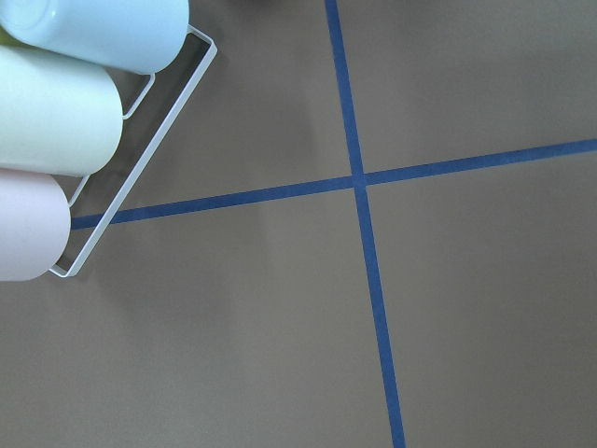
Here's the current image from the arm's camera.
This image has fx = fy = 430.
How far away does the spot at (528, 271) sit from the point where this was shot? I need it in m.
0.351 m

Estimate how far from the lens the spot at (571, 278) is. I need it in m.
0.350 m

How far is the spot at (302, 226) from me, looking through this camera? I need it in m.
0.358 m

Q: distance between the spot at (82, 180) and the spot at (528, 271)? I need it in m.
0.371 m

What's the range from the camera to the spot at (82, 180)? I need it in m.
0.357 m

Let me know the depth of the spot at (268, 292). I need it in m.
0.358 m

